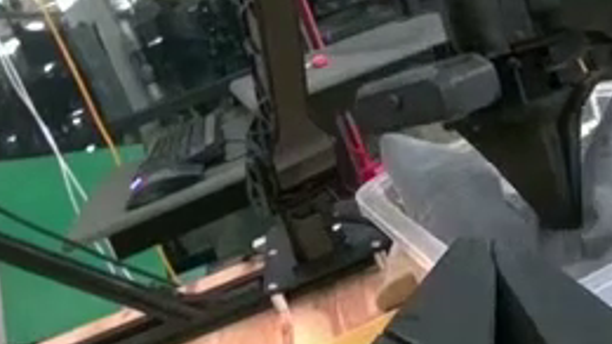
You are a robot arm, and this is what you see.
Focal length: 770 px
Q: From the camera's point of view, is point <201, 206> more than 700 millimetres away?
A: Yep.
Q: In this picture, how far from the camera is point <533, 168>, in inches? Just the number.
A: 13.9
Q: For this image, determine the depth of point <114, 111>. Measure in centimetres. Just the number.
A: 351.0
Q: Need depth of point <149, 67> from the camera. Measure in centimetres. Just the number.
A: 348.6
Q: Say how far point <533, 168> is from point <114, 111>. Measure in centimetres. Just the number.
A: 330.4
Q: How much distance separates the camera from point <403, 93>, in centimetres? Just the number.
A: 29.8
